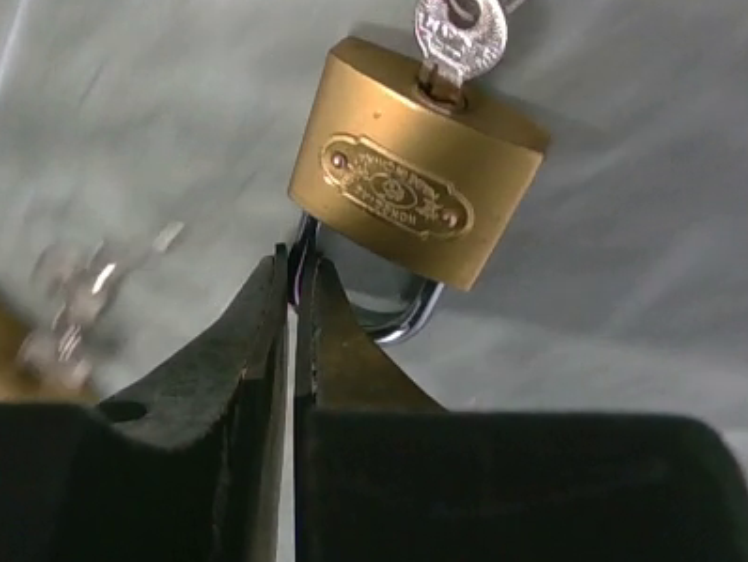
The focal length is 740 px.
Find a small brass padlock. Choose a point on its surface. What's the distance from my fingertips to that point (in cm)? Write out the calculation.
Where the fingertips would meet: pixel (297, 274), depth: about 14.9 cm
Small brass padlock: pixel (416, 166), depth: about 11.3 cm
Ahead = object depth - fingertip depth = 11.3 - 14.9 = -3.6 cm
Right of the fingertips: about 1.9 cm
Down from the fingertips: about -2.1 cm
Distance = sqrt(ahead^2 + right^2 + down^2) = sqrt((-3.6)^2 + 1.9^2 + (-2.1)^2) = 4.6 cm
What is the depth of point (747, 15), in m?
0.102
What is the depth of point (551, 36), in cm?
11.1
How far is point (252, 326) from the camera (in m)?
0.104
